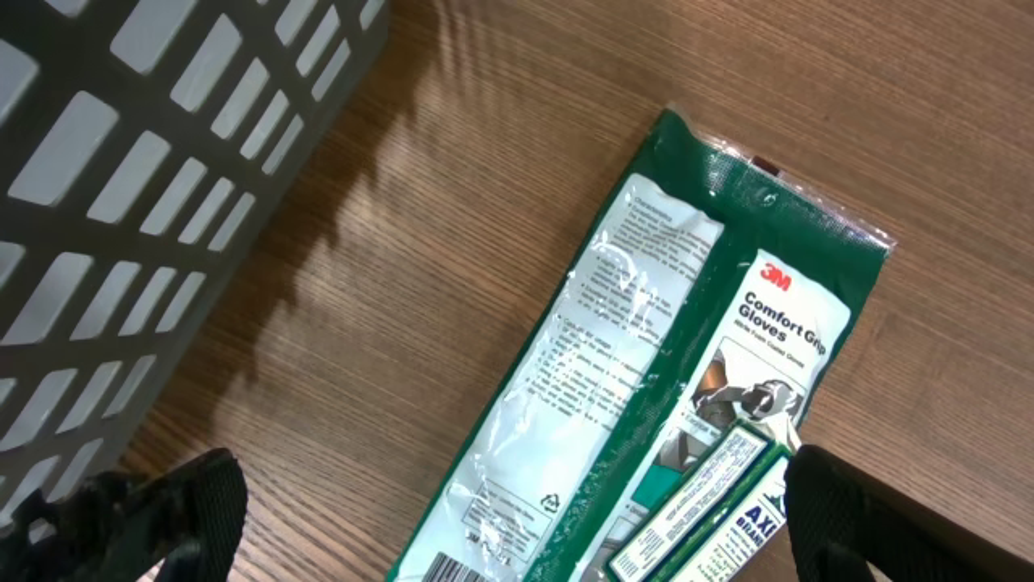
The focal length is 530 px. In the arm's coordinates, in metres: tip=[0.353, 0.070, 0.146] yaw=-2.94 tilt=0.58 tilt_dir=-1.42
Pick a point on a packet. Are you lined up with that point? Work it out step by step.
Packet: pixel (572, 429)
Where the gripper would land: (507, 406)
Error right in the picture ≈ 0.029 m
Error up in the picture ≈ -0.010 m
Picture right, in the arm's axes = (cos(yaw), sin(yaw)) = (cos(-2.94), sin(-2.94)) = (-0.980, -0.200)
Picture up, in the arm's axes = (-sin(yaw), cos(yaw)) = (0.200, -0.980)
Move = error right · picture right + error up · picture up = 0.029 · (-0.980, -0.200) + (-0.010) · (0.200, -0.980) = (-0.030, 0.004) m
Target = tip + move = (0.353, 0.070) + (-0.030, 0.004) = (0.323, 0.074) m
Distance to move = √((-0.030)² + 0.004²) = 0.030 m
Lined up (within 0.02 m)? 0.030 ≥ 0.02, so no
